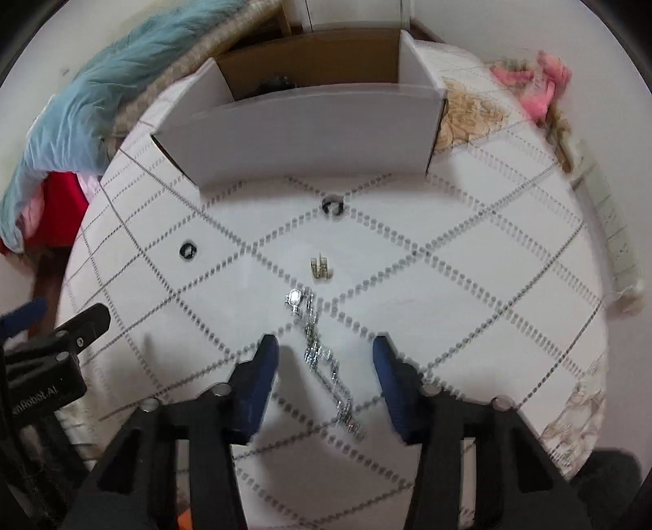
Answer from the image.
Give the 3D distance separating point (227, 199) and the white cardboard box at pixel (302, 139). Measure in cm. 7.5 centimetres
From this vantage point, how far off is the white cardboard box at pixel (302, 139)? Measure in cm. 13.5 centimetres
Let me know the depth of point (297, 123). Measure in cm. 12.2 centimetres
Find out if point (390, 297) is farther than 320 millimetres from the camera no
